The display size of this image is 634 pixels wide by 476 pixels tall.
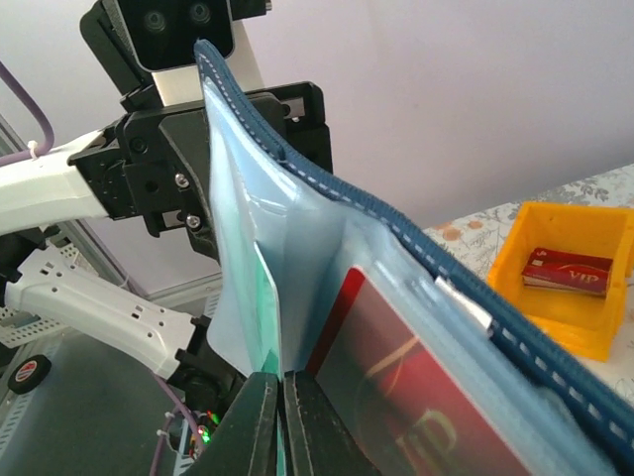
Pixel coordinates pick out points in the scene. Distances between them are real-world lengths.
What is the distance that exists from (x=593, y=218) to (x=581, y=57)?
0.25 meters

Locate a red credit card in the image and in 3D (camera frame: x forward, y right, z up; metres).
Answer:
(411, 388), at (0.084, 0.018, -0.029)

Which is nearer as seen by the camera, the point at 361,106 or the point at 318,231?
the point at 318,231

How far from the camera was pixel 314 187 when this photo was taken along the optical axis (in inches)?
3.57

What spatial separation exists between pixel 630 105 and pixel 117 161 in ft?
2.40

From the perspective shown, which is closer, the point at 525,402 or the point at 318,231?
the point at 525,402

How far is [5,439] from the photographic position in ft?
2.12

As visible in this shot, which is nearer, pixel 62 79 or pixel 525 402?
pixel 525 402

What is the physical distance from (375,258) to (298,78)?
1.899 ft

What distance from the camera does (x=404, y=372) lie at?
3.31 inches

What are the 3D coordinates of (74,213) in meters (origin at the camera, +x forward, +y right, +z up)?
(0.332, -0.200, 0.020)

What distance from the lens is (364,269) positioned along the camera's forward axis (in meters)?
0.09

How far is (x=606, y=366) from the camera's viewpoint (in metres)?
0.47

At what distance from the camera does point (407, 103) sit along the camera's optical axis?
0.65 m

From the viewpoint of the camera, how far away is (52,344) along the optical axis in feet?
2.67

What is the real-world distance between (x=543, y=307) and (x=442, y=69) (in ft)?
1.14

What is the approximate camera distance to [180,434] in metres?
0.56

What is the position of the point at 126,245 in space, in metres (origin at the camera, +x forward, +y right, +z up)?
(0.774, -0.362, -0.014)
